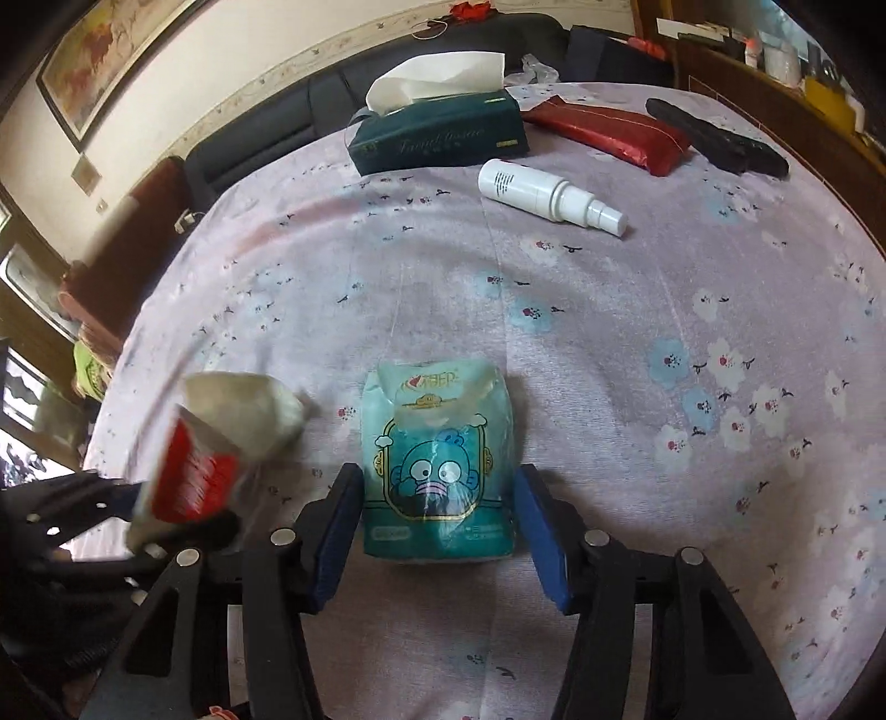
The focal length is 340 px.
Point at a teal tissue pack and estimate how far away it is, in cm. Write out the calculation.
Position in the image: (438, 460)
Edges: (362, 463), (515, 459)
Size in pixels = sqrt((515 - 362)^2 + (463 - 459)^2) = 153 px
Physical size: about 5.6 cm
Distance from the camera = focal length * physical size / size in pixels = 340 * 5.6 / 153 = 12.4 cm
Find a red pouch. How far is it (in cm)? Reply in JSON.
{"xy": [609, 133], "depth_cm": 20.1}
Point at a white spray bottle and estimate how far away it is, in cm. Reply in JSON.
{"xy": [549, 197], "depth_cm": 16.7}
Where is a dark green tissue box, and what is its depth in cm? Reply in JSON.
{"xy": [438, 139], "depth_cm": 22.0}
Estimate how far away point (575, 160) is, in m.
0.211
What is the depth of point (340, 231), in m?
0.243
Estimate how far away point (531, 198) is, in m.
0.175
